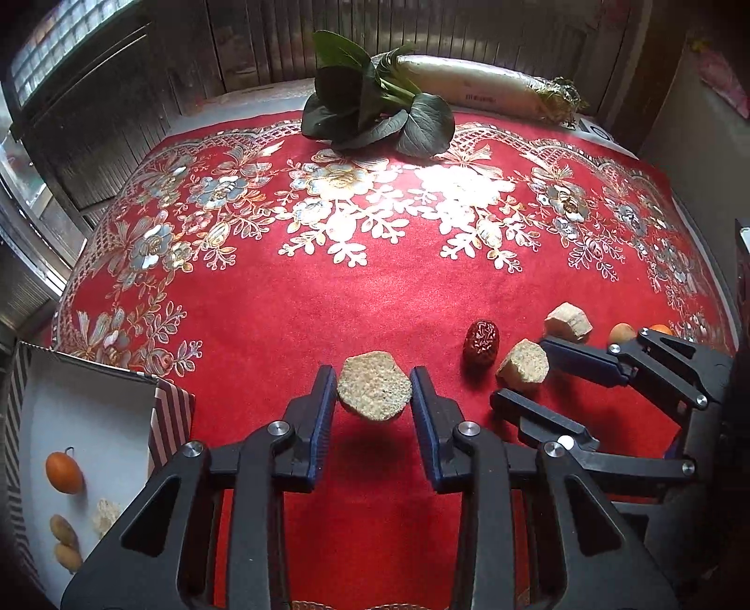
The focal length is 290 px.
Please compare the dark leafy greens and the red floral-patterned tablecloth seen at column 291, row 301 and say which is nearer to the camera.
The red floral-patterned tablecloth.

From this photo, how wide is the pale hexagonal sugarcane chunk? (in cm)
Approx. 2.9 cm.

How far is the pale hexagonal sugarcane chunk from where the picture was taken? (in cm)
Approx. 10.9 cm.

